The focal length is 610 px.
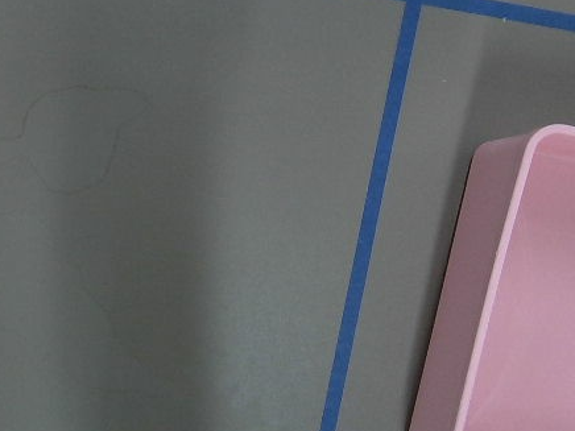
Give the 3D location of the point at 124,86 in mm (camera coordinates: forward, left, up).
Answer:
(379, 103, 82)

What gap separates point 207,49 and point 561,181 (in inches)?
9.29

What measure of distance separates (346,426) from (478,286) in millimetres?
151

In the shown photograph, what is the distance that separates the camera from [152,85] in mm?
379

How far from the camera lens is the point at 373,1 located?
374mm

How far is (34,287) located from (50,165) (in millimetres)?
81

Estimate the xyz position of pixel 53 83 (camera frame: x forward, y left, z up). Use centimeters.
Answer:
(37.8, 14.9, 8.4)

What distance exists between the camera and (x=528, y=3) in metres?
0.376

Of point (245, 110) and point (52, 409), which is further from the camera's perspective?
point (52, 409)

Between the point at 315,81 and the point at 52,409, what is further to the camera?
the point at 52,409

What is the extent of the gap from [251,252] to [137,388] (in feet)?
0.387

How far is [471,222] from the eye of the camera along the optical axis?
35.5cm

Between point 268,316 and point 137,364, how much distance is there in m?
0.092

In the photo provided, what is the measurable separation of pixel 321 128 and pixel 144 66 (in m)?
0.119

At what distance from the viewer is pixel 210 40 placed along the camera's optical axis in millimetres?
376

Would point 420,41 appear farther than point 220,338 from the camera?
No

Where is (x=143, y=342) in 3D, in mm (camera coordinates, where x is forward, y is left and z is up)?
(402, 95, -83)

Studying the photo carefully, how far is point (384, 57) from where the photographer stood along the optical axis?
0.378 meters

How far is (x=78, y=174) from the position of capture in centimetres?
38.6

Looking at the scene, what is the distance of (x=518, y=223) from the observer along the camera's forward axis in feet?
1.284

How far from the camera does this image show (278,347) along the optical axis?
1.323 feet
